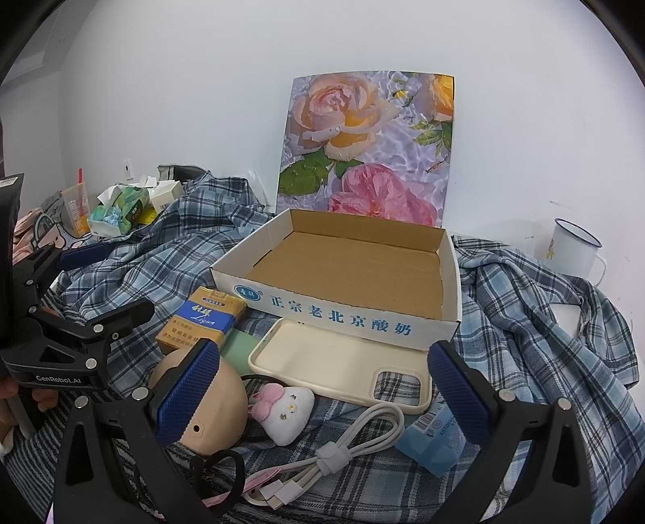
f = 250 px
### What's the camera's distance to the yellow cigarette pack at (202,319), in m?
0.203 m

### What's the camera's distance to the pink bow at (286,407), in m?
0.139 m

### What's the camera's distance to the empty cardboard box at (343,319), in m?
0.206 m

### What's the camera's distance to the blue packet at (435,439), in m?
0.108 m

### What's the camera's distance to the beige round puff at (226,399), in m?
0.136 m

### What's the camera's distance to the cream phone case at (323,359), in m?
0.200 m

